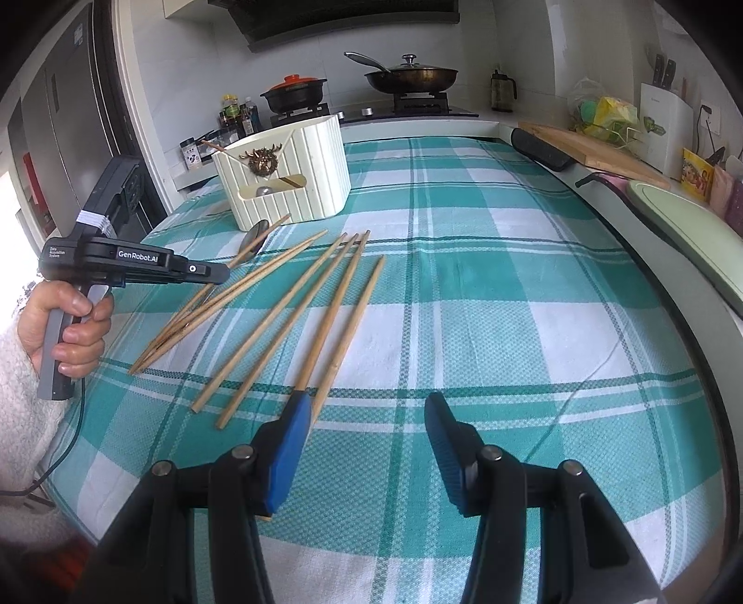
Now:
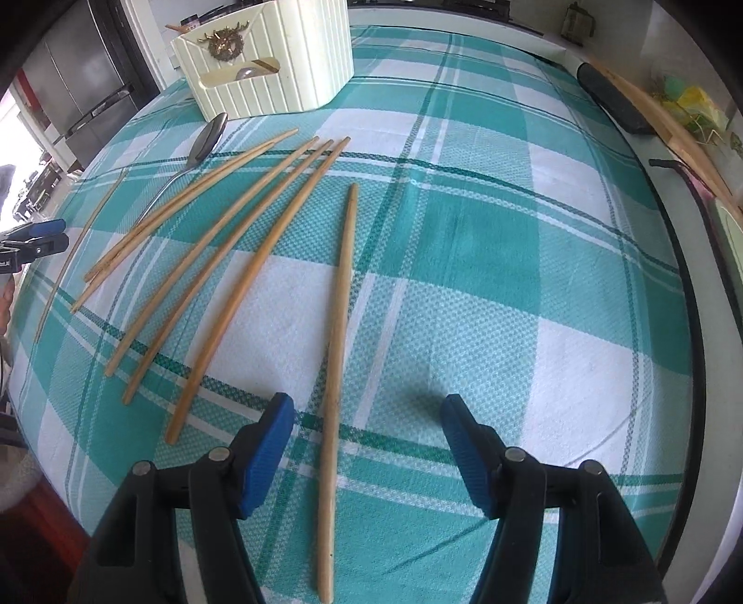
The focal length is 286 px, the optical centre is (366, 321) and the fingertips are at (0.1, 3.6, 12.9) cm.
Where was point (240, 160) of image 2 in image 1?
[288, 254]
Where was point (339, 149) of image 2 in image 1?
[365, 239]
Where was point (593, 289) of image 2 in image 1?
[559, 278]
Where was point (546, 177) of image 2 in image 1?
[506, 226]
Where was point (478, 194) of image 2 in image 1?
[465, 248]
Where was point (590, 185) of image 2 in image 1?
[538, 220]
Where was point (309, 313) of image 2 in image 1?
[382, 332]
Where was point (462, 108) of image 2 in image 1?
[437, 198]
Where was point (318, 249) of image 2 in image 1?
[374, 297]
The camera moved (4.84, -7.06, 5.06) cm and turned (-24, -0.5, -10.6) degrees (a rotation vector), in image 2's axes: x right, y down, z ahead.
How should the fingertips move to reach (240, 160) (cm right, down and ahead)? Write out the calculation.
Match in image 1: (288, 254)
Lens distortion: too large to triangulate
Depth by eye ~ 18.9 cm
Right of the camera ~ -10.2 cm
Down from the camera ~ -13.1 cm
From the fingertips = (right, down, depth) - fingertips = (-10.2, -13.1, 18.9) - (0.1, 3.6, 12.9) = (-10.3, -16.7, 6.0) cm
Between the fingers? no
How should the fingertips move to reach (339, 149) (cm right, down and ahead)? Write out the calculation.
Match in image 1: (365, 239)
Lens distortion: too large to triangulate
Depth by eye ~ 18.2 cm
Right of the camera ~ -2.0 cm
Down from the camera ~ -12.6 cm
From the fingertips = (right, down, depth) - fingertips = (-2.0, -12.6, 18.2) - (0.1, 3.6, 12.9) = (-2.1, -16.2, 5.3) cm
Between the fingers? no
